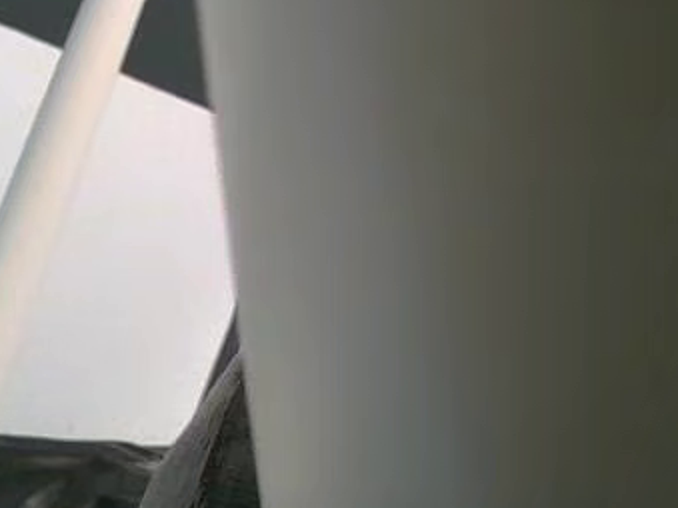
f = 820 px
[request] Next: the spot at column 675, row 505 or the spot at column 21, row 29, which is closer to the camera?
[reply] That's the spot at column 675, row 505.
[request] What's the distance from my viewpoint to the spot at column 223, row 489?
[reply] Approximately 7.0 centimetres.
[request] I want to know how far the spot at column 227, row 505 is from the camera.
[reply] 7.0 centimetres.
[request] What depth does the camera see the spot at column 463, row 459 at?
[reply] The spot at column 463, row 459 sits about 5.4 centimetres away.
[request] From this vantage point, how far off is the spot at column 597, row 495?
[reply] Roughly 5.3 centimetres.
